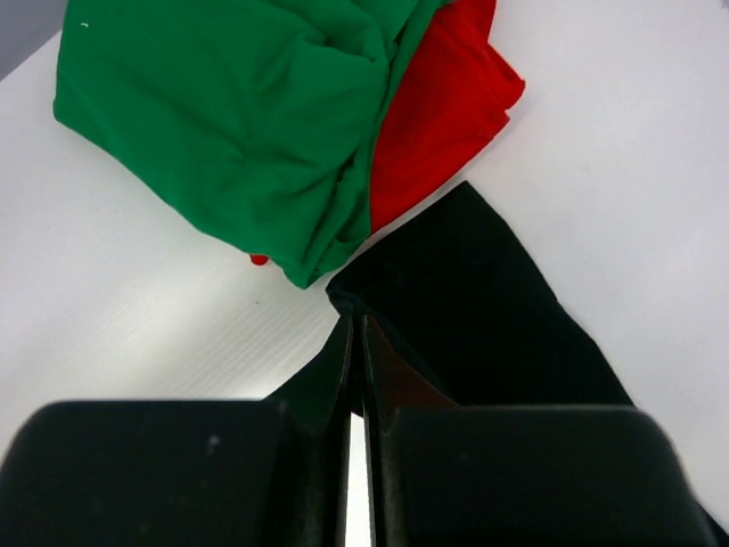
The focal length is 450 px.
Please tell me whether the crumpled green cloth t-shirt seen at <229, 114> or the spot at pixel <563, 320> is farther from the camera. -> I'd go with the spot at pixel <563, 320>.
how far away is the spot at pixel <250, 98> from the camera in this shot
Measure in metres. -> 0.263 metres from the camera.
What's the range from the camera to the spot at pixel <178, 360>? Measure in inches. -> Around 12.5 inches.
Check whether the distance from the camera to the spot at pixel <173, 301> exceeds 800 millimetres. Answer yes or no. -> No.
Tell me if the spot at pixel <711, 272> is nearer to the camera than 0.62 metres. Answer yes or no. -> Yes.
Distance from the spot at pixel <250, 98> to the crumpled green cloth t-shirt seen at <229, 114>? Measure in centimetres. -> Roughly 1.9 centimetres in a straight line.
